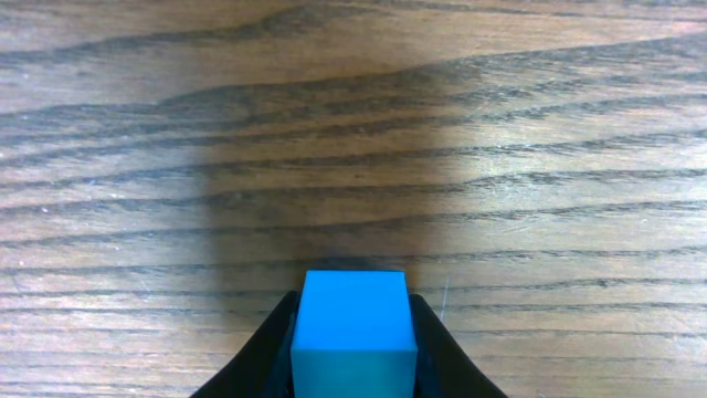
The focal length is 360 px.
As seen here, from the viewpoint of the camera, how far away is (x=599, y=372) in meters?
0.108

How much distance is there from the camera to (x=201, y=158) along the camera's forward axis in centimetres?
8.4

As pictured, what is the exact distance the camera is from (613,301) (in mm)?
97

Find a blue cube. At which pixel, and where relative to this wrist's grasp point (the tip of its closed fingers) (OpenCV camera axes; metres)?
(354,324), offset (0.000, -0.005, -0.024)

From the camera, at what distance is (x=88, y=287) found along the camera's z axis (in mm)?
101

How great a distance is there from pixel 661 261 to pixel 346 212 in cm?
8.1

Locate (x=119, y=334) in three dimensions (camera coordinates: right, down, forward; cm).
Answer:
(-7.0, 4.0, 10.8)

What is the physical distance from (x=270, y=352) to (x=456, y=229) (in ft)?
0.169

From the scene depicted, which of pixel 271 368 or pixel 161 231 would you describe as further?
pixel 161 231

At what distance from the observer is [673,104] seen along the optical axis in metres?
0.075

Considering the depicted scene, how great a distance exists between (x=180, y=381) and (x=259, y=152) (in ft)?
0.275

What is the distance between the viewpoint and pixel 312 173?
8.5cm

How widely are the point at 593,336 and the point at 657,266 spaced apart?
0.026 meters

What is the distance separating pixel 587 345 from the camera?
0.104 m

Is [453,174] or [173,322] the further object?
[173,322]

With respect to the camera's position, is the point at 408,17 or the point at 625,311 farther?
the point at 625,311

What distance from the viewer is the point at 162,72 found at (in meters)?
0.077

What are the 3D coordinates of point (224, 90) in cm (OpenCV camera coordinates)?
(-2.7, -2.4, 7.8)
